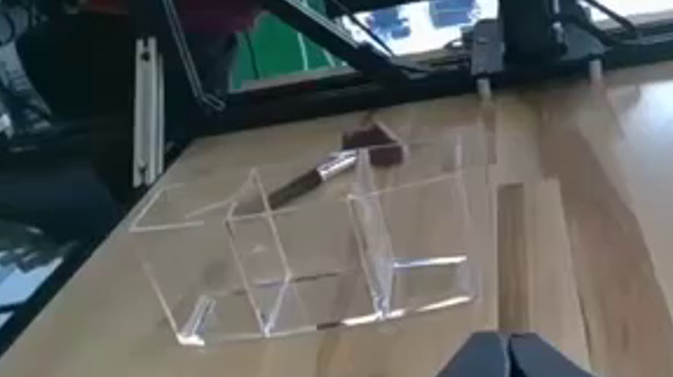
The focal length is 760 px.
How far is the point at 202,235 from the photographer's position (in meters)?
0.594

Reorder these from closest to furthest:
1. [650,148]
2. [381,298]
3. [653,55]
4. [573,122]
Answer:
[381,298] < [650,148] < [573,122] < [653,55]

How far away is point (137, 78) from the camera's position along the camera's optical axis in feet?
2.508

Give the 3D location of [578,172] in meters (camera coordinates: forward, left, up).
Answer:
(0.530, -0.175, 0.012)

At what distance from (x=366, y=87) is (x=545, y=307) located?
1.362ft

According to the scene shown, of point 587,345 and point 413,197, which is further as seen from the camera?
point 413,197

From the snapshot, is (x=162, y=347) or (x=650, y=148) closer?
(x=162, y=347)

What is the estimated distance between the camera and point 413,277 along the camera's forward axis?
1.505 feet

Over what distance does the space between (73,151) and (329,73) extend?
0.284m

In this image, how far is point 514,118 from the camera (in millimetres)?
652

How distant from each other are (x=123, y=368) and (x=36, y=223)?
14.08 inches

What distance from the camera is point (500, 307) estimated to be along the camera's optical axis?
40.7cm

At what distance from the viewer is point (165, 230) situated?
0.608m

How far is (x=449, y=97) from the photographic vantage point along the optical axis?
29.27 inches

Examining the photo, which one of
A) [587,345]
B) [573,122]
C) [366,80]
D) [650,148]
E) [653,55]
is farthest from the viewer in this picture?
[366,80]

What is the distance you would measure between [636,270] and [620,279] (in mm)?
13

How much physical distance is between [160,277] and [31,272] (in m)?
0.121

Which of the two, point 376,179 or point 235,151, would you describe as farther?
point 235,151

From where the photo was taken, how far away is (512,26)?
719mm

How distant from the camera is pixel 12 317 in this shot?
53.6cm

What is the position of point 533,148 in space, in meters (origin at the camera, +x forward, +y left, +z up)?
(0.586, -0.156, 0.032)

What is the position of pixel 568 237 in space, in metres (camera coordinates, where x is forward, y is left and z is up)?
(0.454, -0.144, -0.030)

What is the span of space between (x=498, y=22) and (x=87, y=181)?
44.3 centimetres
